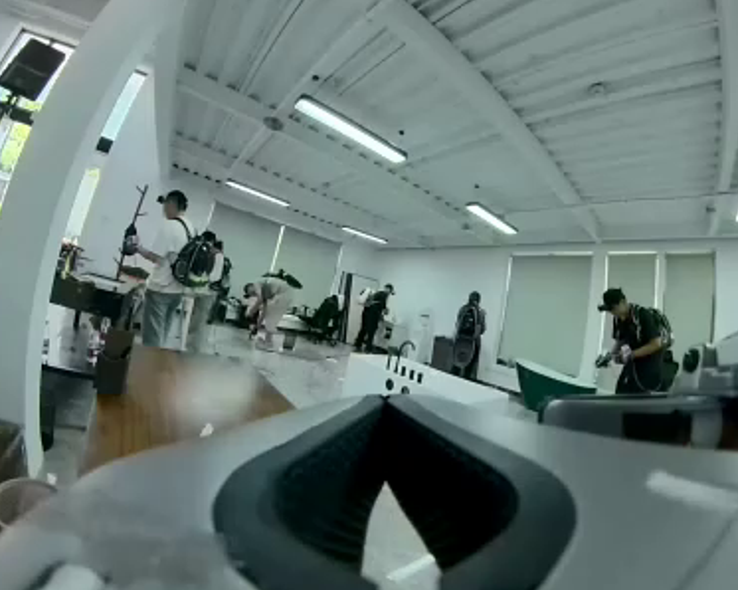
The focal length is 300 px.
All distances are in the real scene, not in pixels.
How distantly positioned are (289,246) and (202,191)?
2.092m

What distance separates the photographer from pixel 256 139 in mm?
3132

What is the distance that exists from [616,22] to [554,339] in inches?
165.44

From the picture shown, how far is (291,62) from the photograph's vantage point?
77.75 inches

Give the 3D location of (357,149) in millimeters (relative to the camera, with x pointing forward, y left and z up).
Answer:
(3237, 145, 1707)

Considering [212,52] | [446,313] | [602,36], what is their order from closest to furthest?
1. [602,36]
2. [212,52]
3. [446,313]

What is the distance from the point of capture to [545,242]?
4.326m

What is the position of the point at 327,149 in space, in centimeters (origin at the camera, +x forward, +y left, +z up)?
(306.6, 47.6, 162.0)

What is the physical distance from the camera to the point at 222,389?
96.4cm

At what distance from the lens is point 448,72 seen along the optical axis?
5.068 ft

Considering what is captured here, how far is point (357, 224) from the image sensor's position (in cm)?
522.3

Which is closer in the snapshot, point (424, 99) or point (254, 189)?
point (424, 99)

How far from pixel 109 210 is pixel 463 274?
260.58 inches

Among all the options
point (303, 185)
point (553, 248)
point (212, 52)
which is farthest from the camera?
point (303, 185)

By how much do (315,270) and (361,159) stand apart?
255.7cm

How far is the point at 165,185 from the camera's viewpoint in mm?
4834

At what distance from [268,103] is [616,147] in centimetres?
344.9

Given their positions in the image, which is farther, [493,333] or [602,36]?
[493,333]

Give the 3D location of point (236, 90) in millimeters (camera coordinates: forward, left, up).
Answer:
(2419, 1365, 2016)

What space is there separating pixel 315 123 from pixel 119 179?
438.4cm

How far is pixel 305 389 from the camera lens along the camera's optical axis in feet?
11.103

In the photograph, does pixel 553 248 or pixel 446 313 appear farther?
pixel 446 313

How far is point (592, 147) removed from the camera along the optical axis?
2120 millimetres
